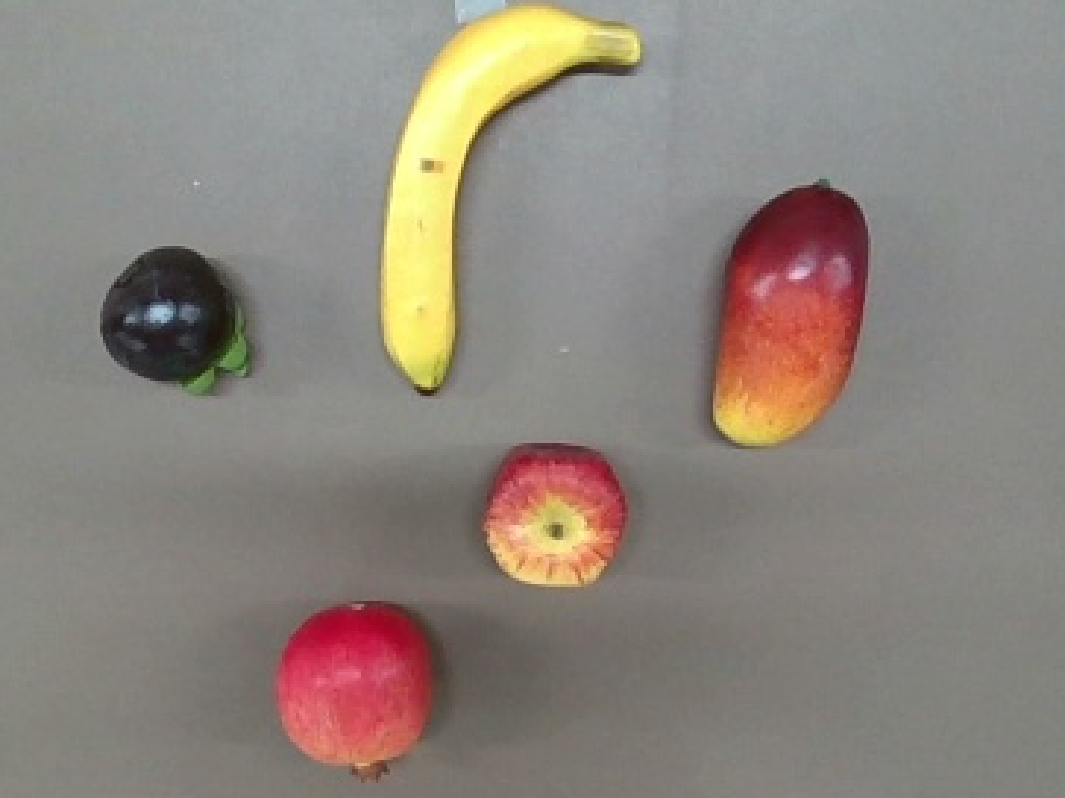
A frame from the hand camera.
If I drag the uniformly red round fruit @ (356, 664) straight toward the apple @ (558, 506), which way does it move in the image, left or right?
Right.

Suppose the uniformly red round fruit @ (356, 664) is moved to where the apple now sits. Which way does it go in the image, left or right?
Right.

